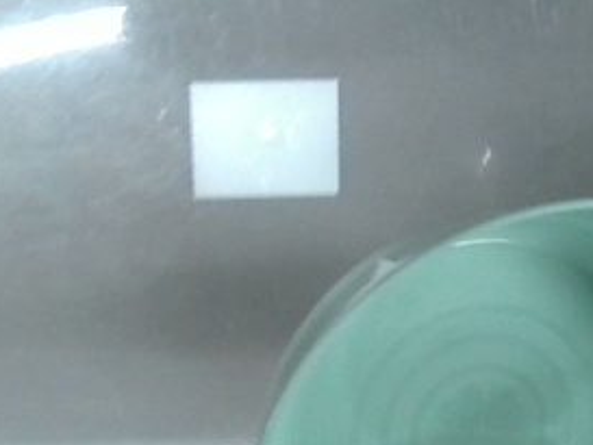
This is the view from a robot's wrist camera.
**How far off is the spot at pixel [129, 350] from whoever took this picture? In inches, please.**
10.8 inches

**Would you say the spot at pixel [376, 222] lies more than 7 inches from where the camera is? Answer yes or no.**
Yes

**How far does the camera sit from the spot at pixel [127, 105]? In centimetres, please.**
25.6 centimetres

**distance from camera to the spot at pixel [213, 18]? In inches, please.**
9.9 inches

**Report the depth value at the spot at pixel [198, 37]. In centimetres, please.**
25.2 centimetres

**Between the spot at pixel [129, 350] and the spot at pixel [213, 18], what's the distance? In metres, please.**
0.109 metres

